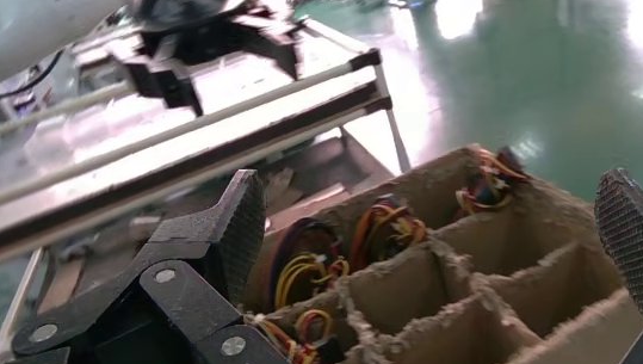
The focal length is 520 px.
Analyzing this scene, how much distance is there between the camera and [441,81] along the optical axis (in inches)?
136.85

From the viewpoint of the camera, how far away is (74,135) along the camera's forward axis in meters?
1.492

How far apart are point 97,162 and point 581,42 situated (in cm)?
323.0

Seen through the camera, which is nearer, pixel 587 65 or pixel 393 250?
pixel 393 250

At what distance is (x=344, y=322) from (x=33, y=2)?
0.473 metres

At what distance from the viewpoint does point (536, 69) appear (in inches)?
124.36

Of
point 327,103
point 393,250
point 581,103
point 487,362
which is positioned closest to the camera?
point 487,362

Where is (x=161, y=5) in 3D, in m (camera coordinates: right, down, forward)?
(-0.114, -0.129, 0.390)

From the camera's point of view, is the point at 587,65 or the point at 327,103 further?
the point at 587,65

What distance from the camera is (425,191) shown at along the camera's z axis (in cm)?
52.8

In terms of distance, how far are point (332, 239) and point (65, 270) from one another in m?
1.473

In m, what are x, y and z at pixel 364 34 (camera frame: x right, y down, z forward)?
(0.432, -1.458, 5.053)

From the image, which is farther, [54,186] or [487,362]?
[54,186]

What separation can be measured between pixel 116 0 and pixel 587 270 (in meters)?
0.550

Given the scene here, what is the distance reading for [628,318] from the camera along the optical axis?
306mm

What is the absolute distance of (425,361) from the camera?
0.377 m

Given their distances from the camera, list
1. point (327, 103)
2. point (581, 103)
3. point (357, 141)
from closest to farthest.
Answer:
point (327, 103)
point (357, 141)
point (581, 103)

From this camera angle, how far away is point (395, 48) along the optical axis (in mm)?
4374

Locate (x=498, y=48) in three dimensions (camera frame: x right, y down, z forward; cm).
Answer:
(130.4, -98.7, 366.1)

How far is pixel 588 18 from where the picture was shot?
11.916 feet

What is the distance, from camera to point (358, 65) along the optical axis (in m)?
1.169

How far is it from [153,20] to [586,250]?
14.34 inches

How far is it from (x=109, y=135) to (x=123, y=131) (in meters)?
0.039
